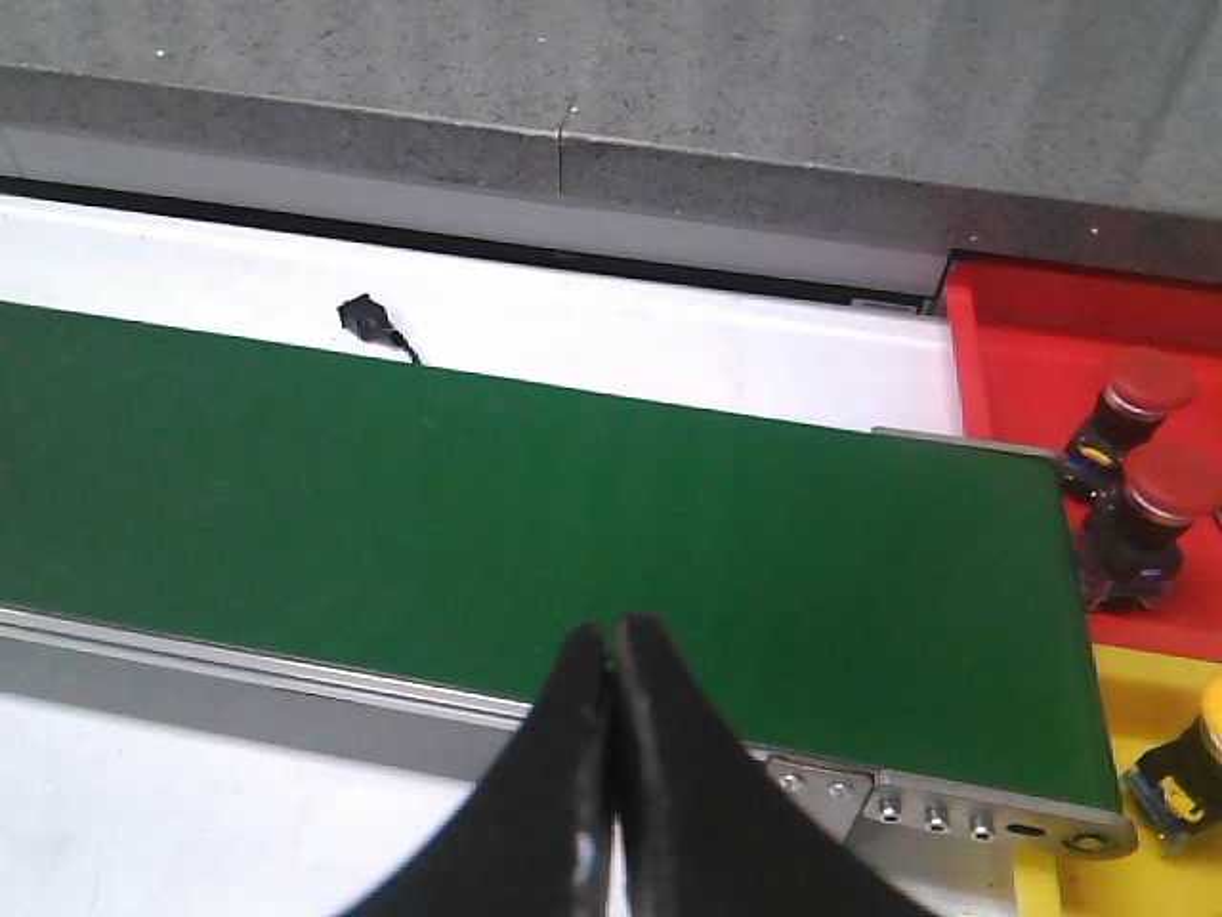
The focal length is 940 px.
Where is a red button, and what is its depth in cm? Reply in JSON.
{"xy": [1148, 377], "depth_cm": 41.4}
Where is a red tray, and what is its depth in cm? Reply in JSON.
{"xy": [1037, 329], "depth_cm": 54.4}
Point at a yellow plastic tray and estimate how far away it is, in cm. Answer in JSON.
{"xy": [1152, 692], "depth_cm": 36.7}
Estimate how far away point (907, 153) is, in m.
0.503
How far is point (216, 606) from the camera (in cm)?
32.9
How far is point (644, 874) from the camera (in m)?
0.069
